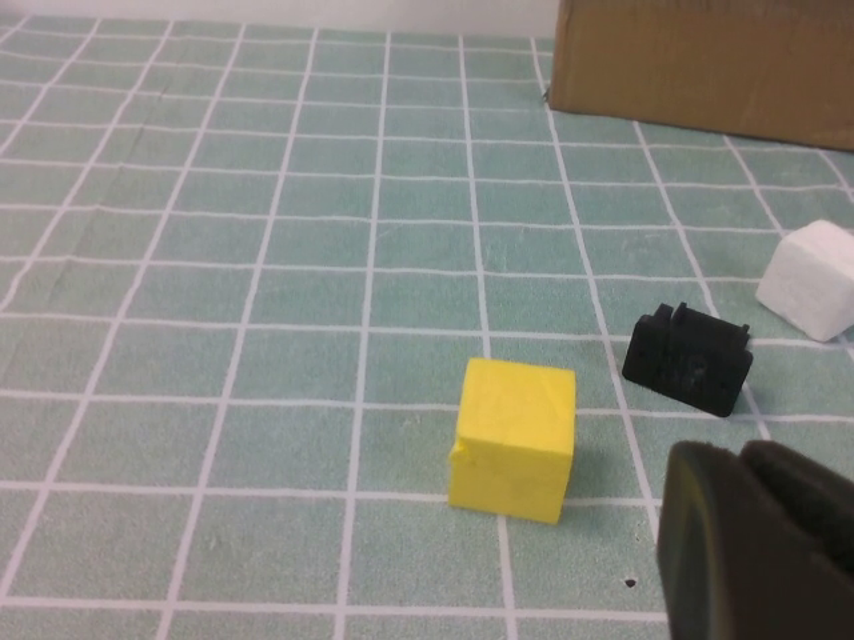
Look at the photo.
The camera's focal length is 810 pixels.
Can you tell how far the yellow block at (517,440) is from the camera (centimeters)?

23.7

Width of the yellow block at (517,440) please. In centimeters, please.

3.5

